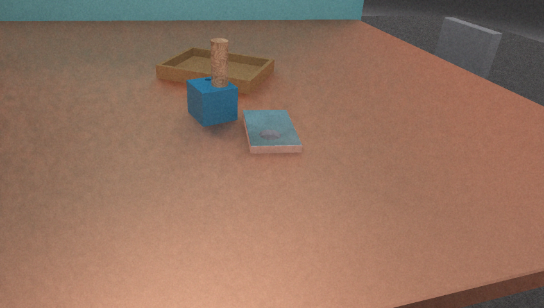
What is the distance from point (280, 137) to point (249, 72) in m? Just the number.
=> 0.297
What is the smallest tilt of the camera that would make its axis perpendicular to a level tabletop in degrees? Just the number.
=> 60
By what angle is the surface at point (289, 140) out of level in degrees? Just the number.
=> 0
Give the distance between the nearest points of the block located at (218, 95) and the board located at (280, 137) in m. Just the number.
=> 0.010
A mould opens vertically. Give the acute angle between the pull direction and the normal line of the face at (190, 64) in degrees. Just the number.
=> 0
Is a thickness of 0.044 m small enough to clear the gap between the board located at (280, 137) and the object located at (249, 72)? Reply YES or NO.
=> YES.
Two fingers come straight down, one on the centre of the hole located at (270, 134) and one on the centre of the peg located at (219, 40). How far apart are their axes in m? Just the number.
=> 0.113
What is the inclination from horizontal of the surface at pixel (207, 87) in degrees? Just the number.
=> 0
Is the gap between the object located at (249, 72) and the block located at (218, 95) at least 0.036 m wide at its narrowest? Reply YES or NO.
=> YES.
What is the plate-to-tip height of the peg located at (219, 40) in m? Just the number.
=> 0.069
